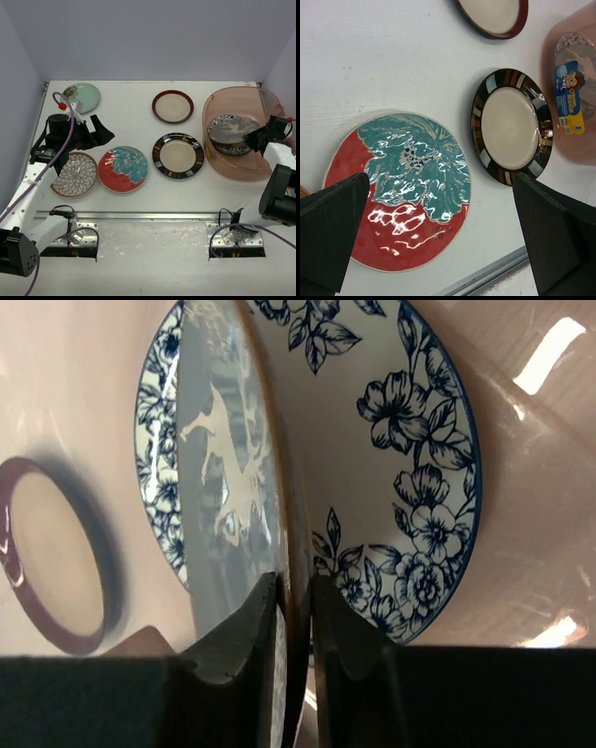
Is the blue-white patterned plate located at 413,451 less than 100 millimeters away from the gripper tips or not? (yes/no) yes
